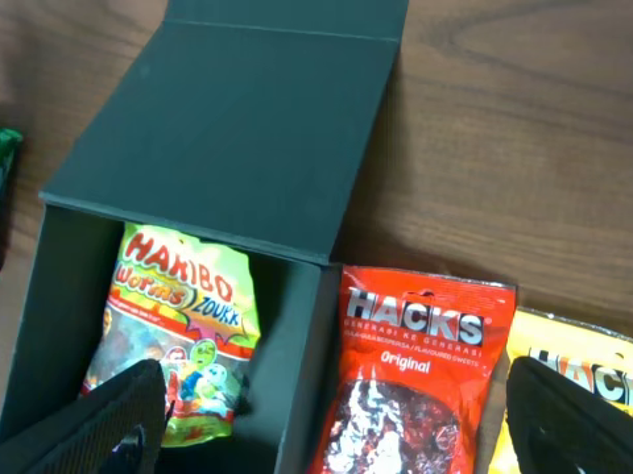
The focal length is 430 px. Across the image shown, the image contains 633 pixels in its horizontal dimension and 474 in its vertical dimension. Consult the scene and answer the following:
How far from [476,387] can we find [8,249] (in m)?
0.41

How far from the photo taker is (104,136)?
11.91 inches

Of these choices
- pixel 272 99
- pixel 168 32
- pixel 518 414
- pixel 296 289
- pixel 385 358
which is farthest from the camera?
pixel 168 32

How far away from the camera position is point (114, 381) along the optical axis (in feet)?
0.27

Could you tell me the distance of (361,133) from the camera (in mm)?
273

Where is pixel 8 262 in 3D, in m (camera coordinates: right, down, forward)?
(-0.278, 0.023, 0.392)

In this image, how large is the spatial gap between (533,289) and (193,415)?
25.2 centimetres

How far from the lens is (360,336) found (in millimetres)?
282

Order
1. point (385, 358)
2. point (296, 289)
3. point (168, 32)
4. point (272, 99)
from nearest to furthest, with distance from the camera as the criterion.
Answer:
point (385, 358) → point (272, 99) → point (296, 289) → point (168, 32)

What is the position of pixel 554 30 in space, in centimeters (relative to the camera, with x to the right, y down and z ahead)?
(16.3, -14.1, 28.4)

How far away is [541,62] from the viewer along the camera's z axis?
285mm

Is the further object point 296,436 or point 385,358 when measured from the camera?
point 385,358

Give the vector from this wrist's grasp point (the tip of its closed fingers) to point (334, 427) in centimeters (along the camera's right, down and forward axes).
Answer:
(0.9, 9.0, 18.5)

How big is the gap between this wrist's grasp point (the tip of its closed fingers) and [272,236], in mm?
155

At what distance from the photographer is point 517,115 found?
28.8 centimetres

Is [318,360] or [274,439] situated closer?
[318,360]

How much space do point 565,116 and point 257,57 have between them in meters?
0.22

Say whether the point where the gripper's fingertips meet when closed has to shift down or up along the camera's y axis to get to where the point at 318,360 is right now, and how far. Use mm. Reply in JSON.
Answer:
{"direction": "down", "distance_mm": 44}

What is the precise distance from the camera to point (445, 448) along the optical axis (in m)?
0.26

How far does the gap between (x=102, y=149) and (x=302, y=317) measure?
18.3 centimetres

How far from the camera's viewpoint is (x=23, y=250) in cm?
38.8

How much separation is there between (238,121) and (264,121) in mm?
19

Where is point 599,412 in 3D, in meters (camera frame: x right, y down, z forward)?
(0.044, 0.028, 0.065)

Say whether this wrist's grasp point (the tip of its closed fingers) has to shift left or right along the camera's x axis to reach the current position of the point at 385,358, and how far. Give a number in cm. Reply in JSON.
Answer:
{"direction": "right", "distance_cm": 4.2}

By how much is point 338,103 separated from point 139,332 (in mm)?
221

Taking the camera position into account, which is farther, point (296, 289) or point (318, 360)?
point (296, 289)

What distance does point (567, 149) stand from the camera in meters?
0.28
